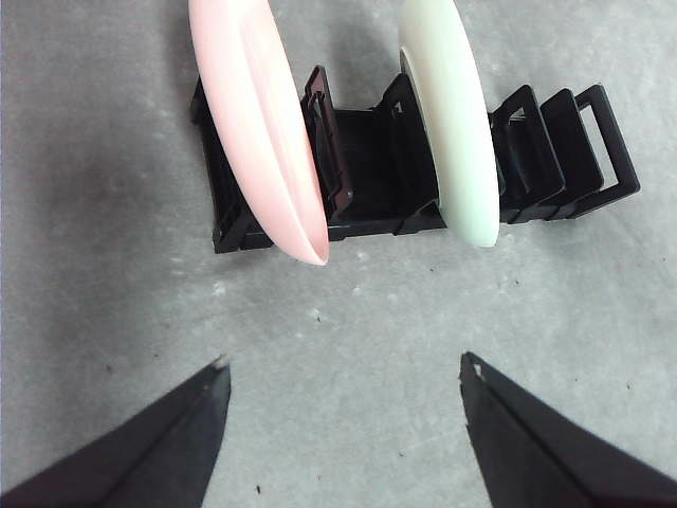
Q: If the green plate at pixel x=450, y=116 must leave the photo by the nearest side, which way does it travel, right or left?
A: right
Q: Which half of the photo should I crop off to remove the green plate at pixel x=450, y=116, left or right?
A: right
